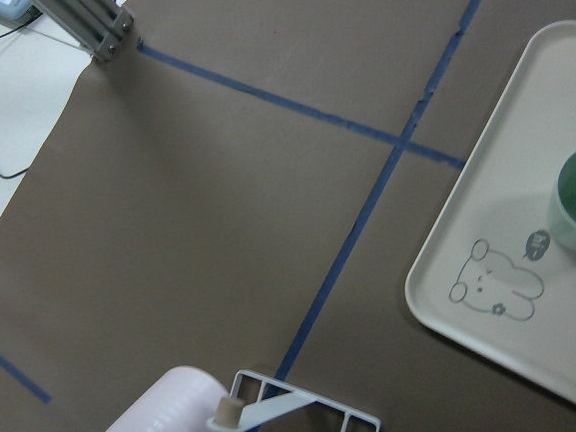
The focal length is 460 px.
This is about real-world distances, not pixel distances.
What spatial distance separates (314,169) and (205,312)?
0.584ft

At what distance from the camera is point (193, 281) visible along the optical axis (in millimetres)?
466

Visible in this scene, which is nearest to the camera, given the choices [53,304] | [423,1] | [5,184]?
[423,1]

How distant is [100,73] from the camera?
0.58m

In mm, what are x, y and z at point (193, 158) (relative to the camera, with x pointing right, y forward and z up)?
(-103, 506, 63)

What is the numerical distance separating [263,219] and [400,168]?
5.58 inches

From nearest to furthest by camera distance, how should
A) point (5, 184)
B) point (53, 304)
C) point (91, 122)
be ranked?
1. point (53, 304)
2. point (91, 122)
3. point (5, 184)

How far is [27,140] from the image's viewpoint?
0.74 m

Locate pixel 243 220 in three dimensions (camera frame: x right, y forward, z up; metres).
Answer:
(-0.045, 0.468, -0.005)

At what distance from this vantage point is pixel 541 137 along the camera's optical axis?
40.3 centimetres

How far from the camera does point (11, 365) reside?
50.5 centimetres

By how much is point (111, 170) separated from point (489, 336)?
16.82 inches

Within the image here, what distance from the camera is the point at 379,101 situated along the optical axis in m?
0.46

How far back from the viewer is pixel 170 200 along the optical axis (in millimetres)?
501

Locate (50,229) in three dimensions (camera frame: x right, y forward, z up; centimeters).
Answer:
(-27.5, 53.7, -1.6)

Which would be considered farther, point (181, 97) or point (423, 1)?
point (181, 97)

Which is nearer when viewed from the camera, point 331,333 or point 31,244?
point 331,333

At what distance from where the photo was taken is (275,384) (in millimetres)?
407

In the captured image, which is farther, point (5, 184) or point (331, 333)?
point (5, 184)

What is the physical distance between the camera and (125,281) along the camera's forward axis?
49.0 cm

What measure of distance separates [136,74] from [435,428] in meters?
0.49

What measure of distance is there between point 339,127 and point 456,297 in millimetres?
196

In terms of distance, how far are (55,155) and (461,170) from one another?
464 millimetres
